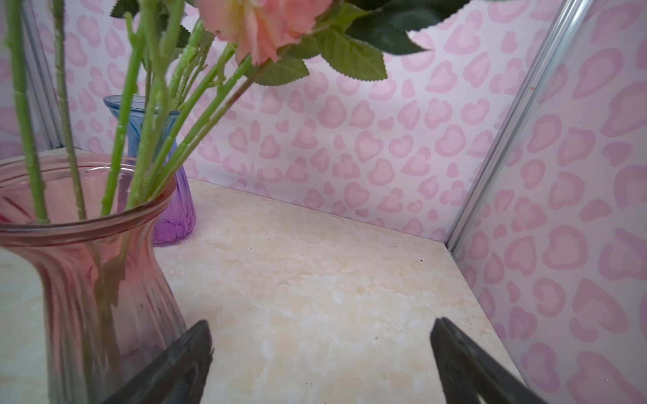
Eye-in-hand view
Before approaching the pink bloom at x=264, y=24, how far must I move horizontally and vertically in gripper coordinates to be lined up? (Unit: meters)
left by 0.020 and up by 0.105

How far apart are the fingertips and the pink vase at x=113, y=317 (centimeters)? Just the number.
15.6

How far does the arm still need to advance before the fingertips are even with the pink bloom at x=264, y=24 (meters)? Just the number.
0.040

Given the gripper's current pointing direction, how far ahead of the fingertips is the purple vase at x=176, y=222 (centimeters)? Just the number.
28.4

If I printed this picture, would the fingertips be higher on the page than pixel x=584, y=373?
yes

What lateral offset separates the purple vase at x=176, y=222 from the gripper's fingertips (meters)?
left by 0.253

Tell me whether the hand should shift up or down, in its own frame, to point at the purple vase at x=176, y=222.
down

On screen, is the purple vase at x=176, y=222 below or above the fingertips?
above

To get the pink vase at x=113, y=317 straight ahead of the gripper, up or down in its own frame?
down

